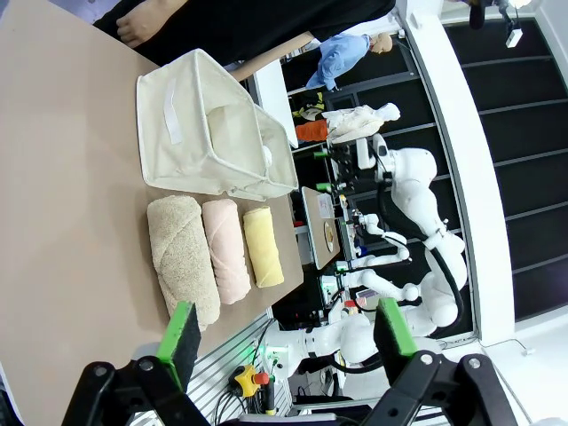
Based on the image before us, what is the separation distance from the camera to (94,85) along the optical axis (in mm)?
415

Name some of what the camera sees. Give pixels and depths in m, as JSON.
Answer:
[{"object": "baskets", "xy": [205, 133], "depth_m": 0.474}, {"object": "tan towel", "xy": [182, 257], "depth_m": 0.465}]

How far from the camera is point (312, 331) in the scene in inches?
43.87

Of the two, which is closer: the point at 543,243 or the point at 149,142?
the point at 149,142

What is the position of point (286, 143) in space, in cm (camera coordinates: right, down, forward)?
(1.0, -24.6, 104.3)

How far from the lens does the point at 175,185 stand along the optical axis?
576 mm

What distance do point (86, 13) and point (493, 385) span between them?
2291 mm

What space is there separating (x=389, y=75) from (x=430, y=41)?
82.3 cm

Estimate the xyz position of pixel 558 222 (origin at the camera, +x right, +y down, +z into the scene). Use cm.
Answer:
(373.7, 5.7, 323.7)

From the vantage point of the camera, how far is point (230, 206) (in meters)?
0.662

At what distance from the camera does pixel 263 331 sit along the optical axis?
115.9cm

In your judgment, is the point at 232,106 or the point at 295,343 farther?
the point at 295,343

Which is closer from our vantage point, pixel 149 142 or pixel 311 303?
pixel 149 142

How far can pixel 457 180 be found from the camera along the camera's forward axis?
3.708 m

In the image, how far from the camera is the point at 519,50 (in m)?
3.281

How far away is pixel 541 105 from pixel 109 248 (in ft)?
16.542

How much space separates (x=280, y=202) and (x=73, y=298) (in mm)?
957

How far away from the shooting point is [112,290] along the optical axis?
394mm
